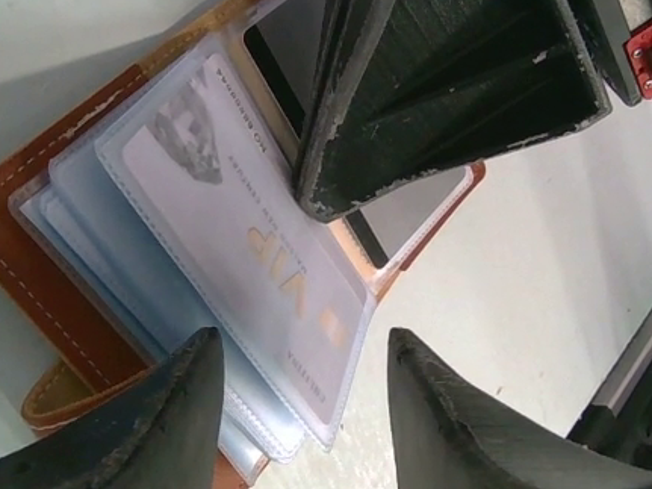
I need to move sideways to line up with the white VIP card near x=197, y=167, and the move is one inch left.
